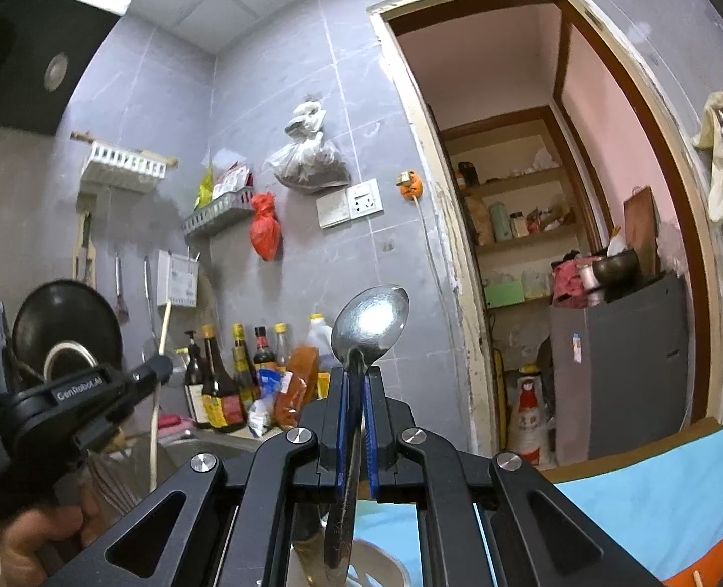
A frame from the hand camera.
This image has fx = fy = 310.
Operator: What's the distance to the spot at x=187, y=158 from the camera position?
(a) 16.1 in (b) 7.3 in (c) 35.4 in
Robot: (c) 35.4 in
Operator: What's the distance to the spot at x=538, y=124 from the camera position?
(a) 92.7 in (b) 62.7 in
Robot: (b) 62.7 in
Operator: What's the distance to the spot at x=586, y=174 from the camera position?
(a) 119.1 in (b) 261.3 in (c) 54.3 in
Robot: (c) 54.3 in
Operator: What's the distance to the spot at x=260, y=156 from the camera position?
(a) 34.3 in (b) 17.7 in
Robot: (a) 34.3 in
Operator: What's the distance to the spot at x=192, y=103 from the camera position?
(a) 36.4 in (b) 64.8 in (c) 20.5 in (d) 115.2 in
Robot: (a) 36.4 in
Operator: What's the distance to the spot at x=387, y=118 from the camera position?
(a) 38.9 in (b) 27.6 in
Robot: (b) 27.6 in
